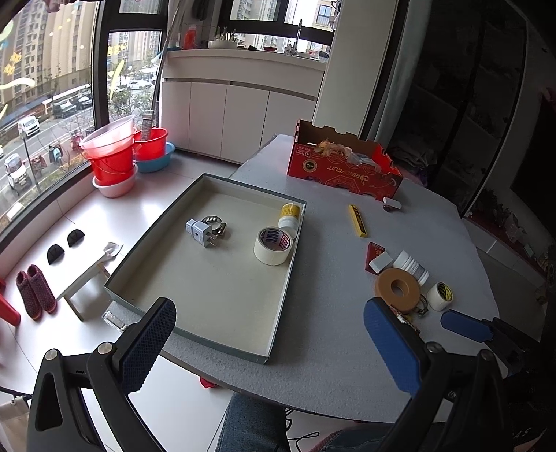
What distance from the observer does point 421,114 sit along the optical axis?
3.840 feet

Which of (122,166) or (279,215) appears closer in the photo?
(279,215)

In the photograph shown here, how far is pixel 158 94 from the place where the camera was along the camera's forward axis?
1258 mm

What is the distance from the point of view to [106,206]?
3.502 ft

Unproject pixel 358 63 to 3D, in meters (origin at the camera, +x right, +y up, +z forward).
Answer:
(0.396, 0.793, 0.832)

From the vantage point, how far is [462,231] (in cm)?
56.7

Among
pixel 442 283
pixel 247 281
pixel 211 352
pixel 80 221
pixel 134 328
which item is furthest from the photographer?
pixel 80 221

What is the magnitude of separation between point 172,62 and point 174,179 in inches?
34.44

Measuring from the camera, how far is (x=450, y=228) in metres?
0.552

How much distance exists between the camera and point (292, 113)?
47.74 inches

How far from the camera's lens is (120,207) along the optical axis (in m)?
1.086

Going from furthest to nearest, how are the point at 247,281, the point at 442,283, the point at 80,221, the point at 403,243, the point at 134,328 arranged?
the point at 80,221, the point at 403,243, the point at 442,283, the point at 247,281, the point at 134,328

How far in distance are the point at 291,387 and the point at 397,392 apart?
148mm

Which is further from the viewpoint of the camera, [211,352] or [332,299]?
[332,299]

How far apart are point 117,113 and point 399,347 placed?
181.6 centimetres

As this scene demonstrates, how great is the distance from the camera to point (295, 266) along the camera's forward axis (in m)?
0.336

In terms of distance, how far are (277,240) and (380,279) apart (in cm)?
17.7

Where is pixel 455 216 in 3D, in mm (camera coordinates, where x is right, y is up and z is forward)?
(642, 42, 629)

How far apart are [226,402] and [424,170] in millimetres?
1490

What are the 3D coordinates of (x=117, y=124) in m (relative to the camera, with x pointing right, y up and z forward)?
(-0.947, 0.622, 0.994)

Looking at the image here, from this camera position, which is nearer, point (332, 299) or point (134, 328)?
point (134, 328)

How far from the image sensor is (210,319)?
0.241 meters

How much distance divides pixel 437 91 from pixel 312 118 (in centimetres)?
92.2
